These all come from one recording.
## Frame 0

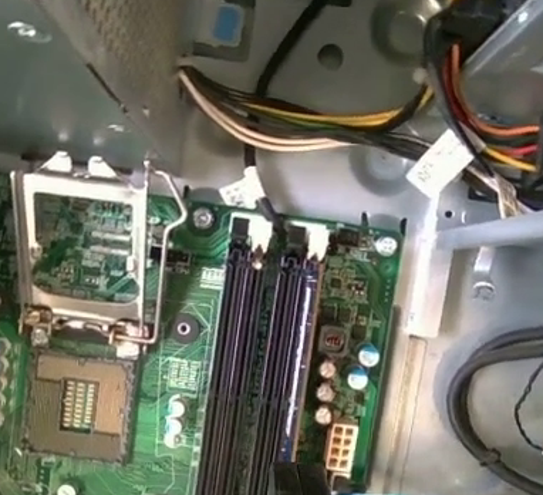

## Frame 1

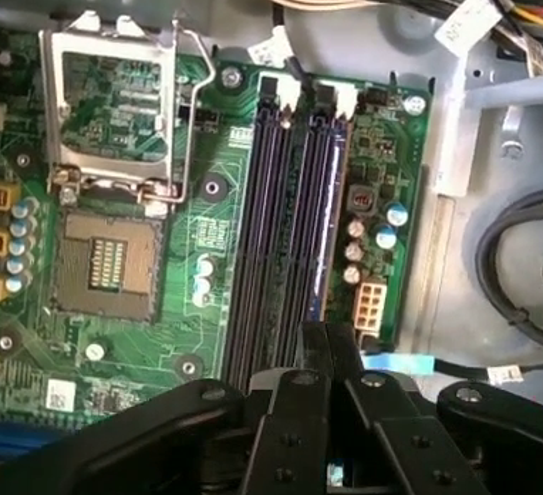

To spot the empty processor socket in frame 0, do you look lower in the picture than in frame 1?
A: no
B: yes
B: yes
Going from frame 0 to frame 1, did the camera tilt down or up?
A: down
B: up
A: down
